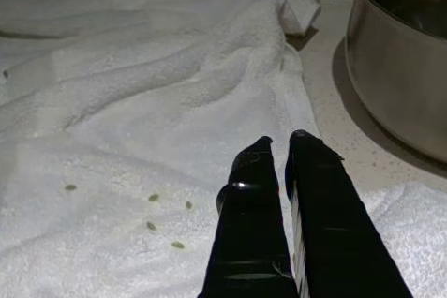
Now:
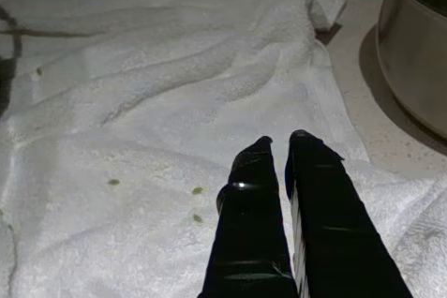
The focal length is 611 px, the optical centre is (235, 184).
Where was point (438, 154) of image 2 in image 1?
[403, 163]
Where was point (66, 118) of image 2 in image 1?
[28, 122]
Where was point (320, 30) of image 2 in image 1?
[292, 35]
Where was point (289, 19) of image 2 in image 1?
[258, 24]
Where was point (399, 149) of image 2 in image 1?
[364, 157]
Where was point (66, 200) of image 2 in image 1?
[21, 205]
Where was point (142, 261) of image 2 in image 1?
[92, 269]
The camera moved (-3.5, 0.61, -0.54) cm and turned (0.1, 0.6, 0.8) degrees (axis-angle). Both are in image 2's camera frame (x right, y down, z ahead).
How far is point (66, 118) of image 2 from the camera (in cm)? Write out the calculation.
Match in image 1: (28, 122)
Lens distortion: small
Without the rotation = (28, 122) rotated by (-0.1, -0.6, -0.8) degrees = (20, 126)
Parallax in x = 20 - 66 = -46 px
Pixels from centre = 20 - 235 = -215 px
Depth = (focal length * move right - pixels from centre * move ahead) / parallax = (611 * (-3.5) - (-215) * (-0.54)) / (-46) = (-2138.5 - 116.1) / (-46) = -2254.6 / (-46) = 49.0 cm
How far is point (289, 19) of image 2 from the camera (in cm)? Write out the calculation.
Match in image 1: (258, 24)
Lens distortion: small
Without the rotation = (258, 24) rotated by (-0.1, -0.6, -0.8) degrees = (249, 25)
Parallax in x = 249 - 289 = -40 px
Pixels from centre = 249 - 235 = 14 px
Depth = (focal length * move right - pixels from centre * move ahead) / parallax = (611 * (-3.5) - 14 * (-0.54)) / (-40) = (-2138.5 - (-7.56)) / (-40) = -2130.94 / (-40) = 53.3 cm
